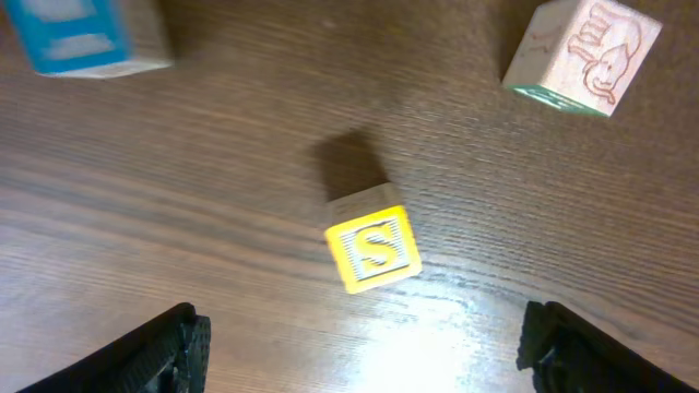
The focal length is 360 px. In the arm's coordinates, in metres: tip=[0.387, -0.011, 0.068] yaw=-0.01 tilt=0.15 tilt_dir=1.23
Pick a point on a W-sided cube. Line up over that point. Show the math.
W-sided cube: pixel (588, 39)
Where the gripper would land: (340, 253)
Error right in the picture ≈ 0.081 m
Error up in the picture ≈ 0.078 m
Picture right, in the arm's axes = (cos(yaw), sin(yaw)) = (cos(-0.01), sin(-0.01)) = (1.000, -0.010)
Picture up, in the arm's axes = (-sin(yaw), cos(yaw)) = (0.010, 1.000)
Move = error right × picture right + error up × picture up = 0.081 × (1.000, -0.010) + 0.078 × (0.010, 1.000) = (0.082, 0.077) m
New position = tip + move = (0.387, -0.011) + (0.082, 0.077) = (0.469, 0.066) m
Length of the move = √(0.082² + 0.077²) = 0.112 m
Lined up already (within 0.02 m)? 0.112 ≥ 0.02, so no
